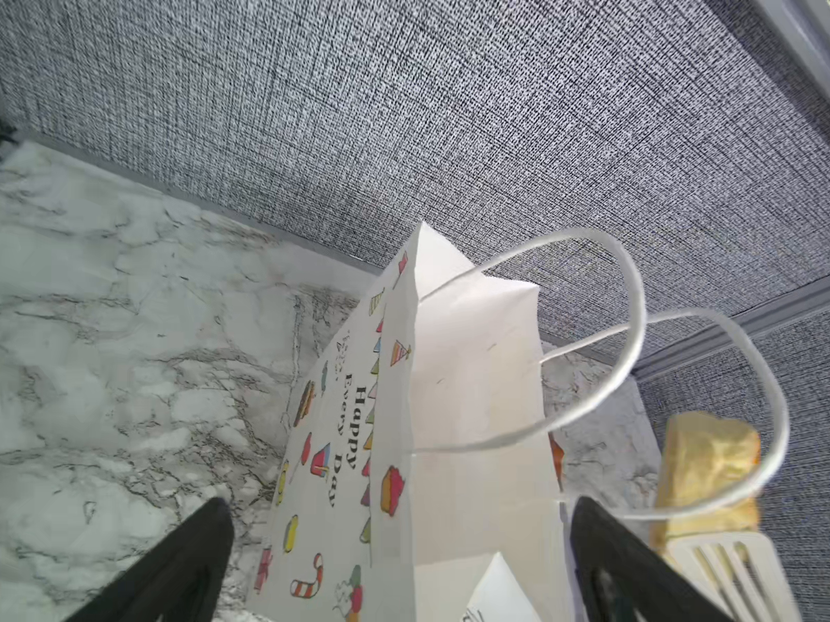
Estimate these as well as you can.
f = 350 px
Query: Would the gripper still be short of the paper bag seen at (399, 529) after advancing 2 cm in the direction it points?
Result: yes
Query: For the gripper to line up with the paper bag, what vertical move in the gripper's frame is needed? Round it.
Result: The gripper's vertical error to the paper bag, expressed in its own frame, is 5 cm down.
